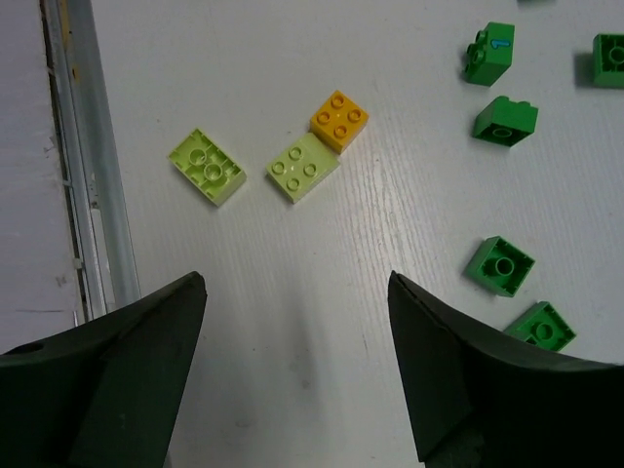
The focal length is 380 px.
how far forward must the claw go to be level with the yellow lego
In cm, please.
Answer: About 16.3 centimeters.
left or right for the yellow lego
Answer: Right.
